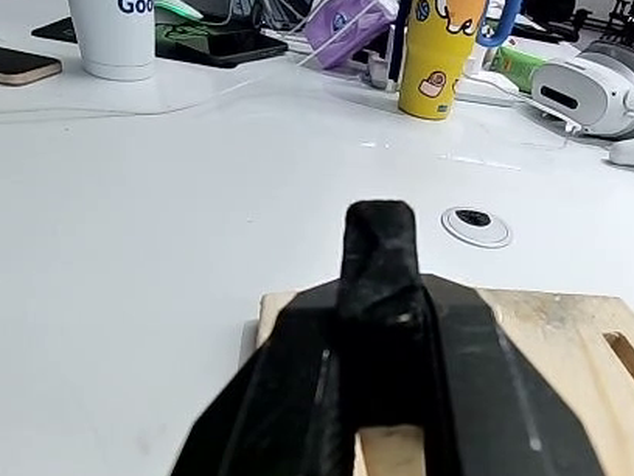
Is it the spot at x=232, y=122 or the spot at x=168, y=234 that's closer to the camera? Answer: The spot at x=168, y=234
What is the depth value of the spot at x=149, y=260? Answer: Roughly 28.3 centimetres
How far does the camera sit from the spot at x=36, y=120? Answer: Roughly 41.9 centimetres
What's the camera depth reading for the spot at x=627, y=473? Answer: Roughly 16.5 centimetres
the depth at the spot at x=633, y=297? Answer: Roughly 30.0 centimetres
Find the real distance, not the image one, between the spot at x=36, y=120 and the spot at x=149, y=260. Answer: Roughly 21.5 centimetres
I want to know how far the spot at x=153, y=260 is from the camera. Answer: Roughly 28.3 centimetres
